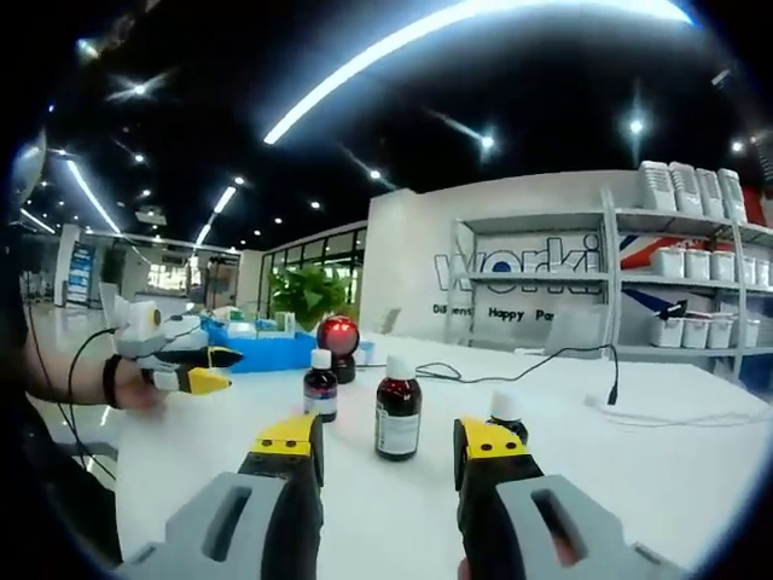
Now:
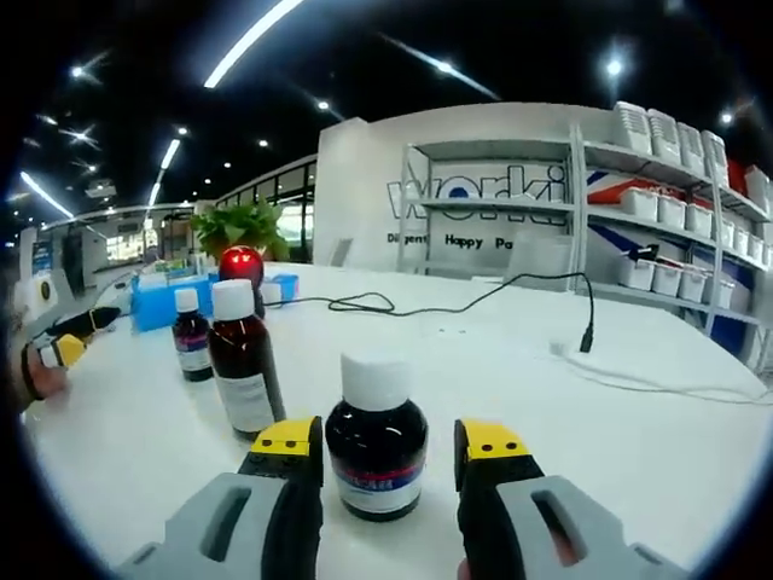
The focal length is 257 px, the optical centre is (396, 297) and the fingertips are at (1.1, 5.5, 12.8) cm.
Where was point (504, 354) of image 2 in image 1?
[552, 408]
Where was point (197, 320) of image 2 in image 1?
[326, 377]
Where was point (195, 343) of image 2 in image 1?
[326, 394]
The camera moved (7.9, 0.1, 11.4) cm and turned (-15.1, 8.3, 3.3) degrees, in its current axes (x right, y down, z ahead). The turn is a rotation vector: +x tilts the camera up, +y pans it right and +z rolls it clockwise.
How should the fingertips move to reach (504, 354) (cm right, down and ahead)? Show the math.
Match in image 1: (552, 408)
Lens distortion: too large to triangulate
Estimated depth ≈ 31.8 cm
Right of the camera ≈ 14.5 cm
Down from the camera ≈ 7.6 cm
From the fingertips = (right, down, depth) - fingertips = (14.5, 7.6, 31.8) - (1.1, 5.5, 12.8) = (13.4, 2.1, 19.0) cm
If I closed now, would that point be between the fingertips? no
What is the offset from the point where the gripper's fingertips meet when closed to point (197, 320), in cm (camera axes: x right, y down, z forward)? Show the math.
Match in image 1: (326, 377)
Lens distortion: too large to triangulate
Estimated depth ≈ 21.2 cm
Right of the camera ≈ -21.2 cm
Down from the camera ≈ 2.5 cm
From the fingertips = (right, down, depth) - fingertips = (-21.2, 2.5, 21.2) - (1.1, 5.5, 12.8) = (-22.3, -3.0, 8.4) cm
If I closed now, would that point be between the fingertips? no
